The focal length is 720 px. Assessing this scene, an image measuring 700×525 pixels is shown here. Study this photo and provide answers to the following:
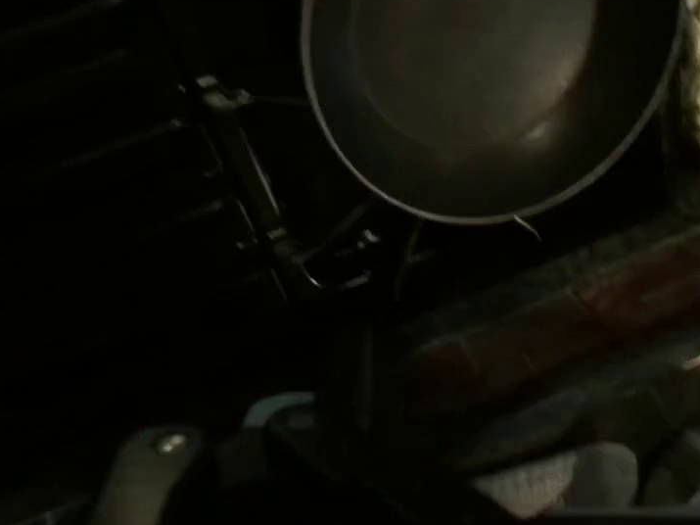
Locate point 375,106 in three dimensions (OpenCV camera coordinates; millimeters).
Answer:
(15, -87, 405)

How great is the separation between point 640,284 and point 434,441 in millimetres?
206

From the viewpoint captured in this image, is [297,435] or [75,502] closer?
[297,435]

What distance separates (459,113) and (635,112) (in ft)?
0.333

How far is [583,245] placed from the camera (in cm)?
53.9

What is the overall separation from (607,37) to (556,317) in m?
0.189

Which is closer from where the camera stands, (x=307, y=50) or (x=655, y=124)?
(x=307, y=50)

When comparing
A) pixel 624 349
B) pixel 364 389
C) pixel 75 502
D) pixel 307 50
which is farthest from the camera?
pixel 75 502

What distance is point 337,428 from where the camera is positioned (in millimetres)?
114

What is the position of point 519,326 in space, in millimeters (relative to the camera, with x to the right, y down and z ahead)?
(122, 46, 506)

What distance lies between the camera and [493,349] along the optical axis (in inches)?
19.12

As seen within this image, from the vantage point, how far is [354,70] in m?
0.393

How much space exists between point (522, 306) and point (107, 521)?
477mm

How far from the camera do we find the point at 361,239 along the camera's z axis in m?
0.458

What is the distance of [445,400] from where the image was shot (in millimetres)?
438

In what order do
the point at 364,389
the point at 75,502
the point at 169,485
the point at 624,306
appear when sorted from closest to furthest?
the point at 169,485 < the point at 364,389 < the point at 624,306 < the point at 75,502

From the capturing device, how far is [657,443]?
1.335 feet

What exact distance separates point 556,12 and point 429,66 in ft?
0.273

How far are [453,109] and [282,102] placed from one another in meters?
0.099

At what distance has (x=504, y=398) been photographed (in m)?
0.404

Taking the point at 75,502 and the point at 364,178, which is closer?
the point at 364,178

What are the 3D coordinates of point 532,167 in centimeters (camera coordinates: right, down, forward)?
(10.9, -5.7, 42.1)

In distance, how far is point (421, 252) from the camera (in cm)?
48.1
